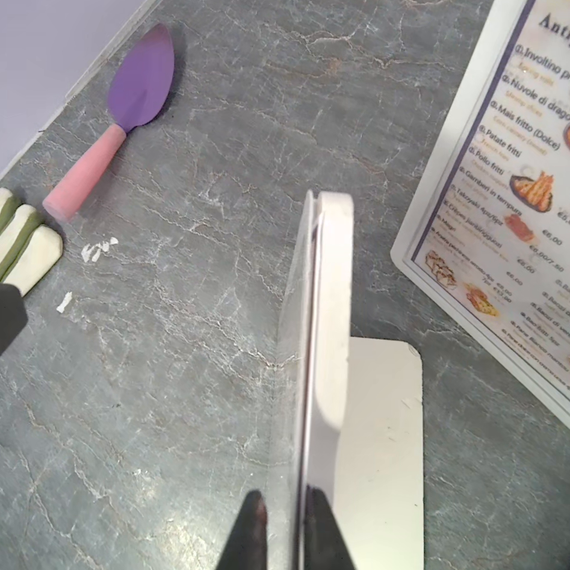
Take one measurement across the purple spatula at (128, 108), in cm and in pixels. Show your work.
Physical size ≈ 20.6 cm
Edges: (65, 220), (170, 34)
Size in the image = √((170 - 65)² + (220 - 34)²) = 214 px
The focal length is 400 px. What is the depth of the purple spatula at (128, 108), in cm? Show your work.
Distance = focal length × physical size / size in the image = 400 × 20.6 / 214 = 38.5 cm
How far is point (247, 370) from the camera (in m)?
0.315
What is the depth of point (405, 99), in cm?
34.6
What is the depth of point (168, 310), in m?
0.344
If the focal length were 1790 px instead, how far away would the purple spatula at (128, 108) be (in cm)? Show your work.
Distance = focal length × physical size / size in the image = 1790 × 20.6 / 214 = 172.3 cm
